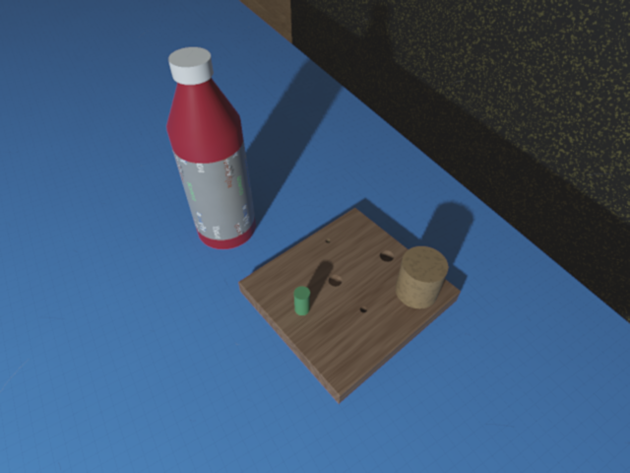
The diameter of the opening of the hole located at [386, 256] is 1.4 centimetres.
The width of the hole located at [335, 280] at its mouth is 1.3 centimetres.
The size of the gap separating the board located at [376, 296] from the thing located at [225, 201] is 4.6 centimetres.
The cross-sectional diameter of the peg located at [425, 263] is 3.7 centimetres.
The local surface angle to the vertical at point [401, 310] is 90°.
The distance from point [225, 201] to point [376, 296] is 15.8 centimetres.
